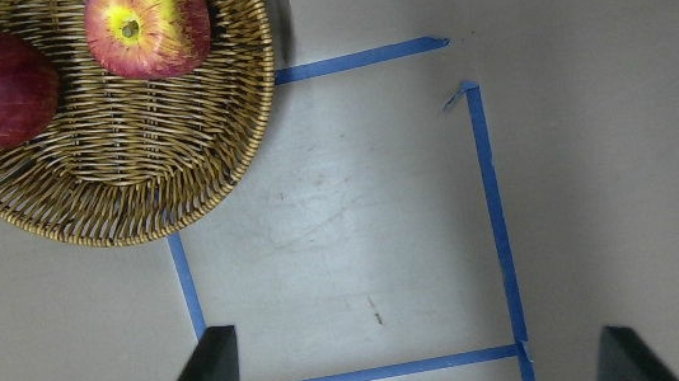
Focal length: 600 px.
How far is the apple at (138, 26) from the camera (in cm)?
34.4
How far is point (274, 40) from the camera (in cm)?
40.7
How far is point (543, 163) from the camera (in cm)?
41.6
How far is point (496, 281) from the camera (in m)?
0.44
